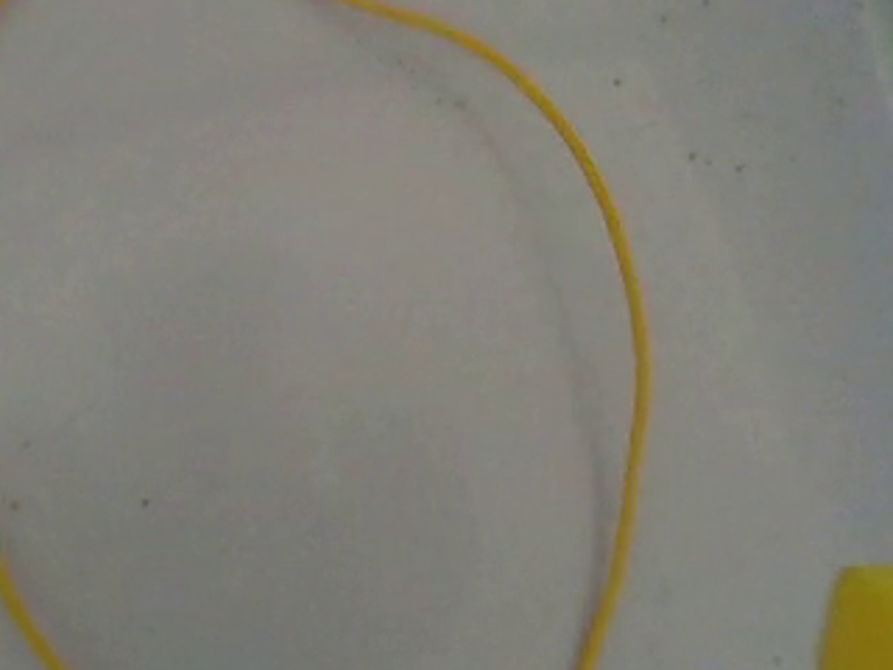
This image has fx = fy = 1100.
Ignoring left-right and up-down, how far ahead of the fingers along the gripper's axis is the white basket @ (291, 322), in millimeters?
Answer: 80 millimeters from the fingertips.
